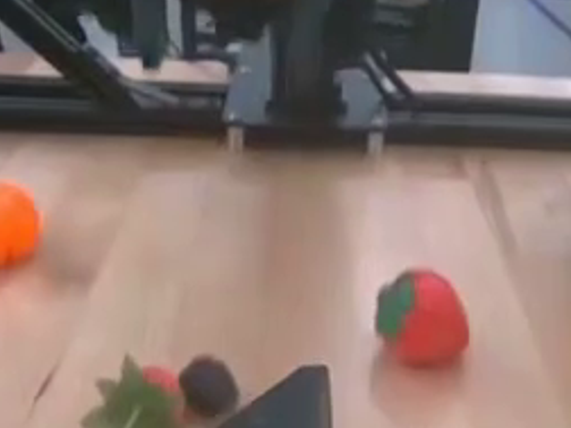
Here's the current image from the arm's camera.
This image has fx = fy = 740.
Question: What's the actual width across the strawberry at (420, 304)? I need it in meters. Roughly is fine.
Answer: 0.04 m.

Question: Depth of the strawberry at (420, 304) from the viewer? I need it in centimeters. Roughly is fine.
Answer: 35 cm.

